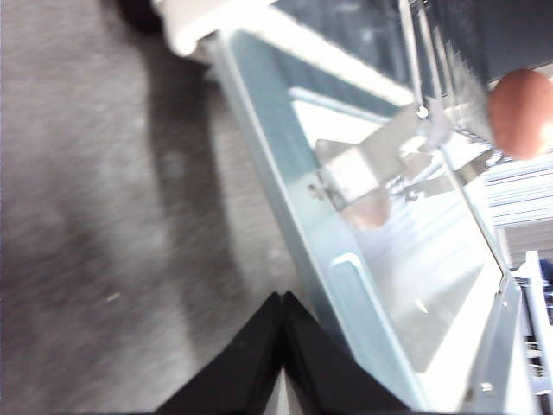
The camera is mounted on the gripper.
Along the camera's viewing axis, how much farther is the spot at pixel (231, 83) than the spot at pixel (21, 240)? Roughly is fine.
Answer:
2 cm
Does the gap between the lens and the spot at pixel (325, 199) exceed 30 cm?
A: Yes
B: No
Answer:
B
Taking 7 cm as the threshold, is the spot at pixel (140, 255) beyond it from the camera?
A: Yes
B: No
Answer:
A
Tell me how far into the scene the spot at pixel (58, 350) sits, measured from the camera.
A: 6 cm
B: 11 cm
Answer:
B
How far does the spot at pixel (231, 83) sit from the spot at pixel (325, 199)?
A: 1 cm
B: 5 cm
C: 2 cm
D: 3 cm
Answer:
B
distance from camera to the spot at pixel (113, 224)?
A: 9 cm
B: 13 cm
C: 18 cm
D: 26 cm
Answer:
B
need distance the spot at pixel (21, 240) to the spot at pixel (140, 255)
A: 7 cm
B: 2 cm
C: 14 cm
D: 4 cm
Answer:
D
